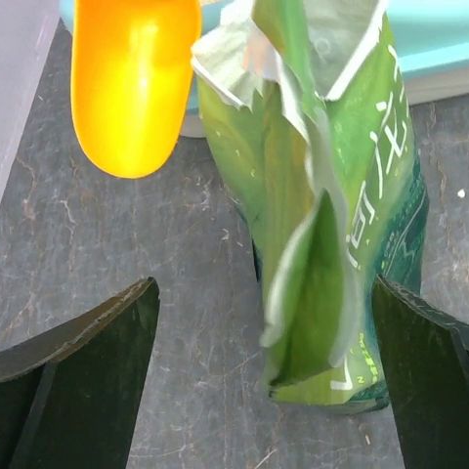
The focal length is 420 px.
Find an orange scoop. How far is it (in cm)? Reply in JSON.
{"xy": [135, 34], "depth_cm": 21.4}
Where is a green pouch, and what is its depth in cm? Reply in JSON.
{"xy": [305, 116], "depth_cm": 15.5}
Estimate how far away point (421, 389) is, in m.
0.10
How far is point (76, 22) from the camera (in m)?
0.20
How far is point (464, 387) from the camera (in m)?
0.08
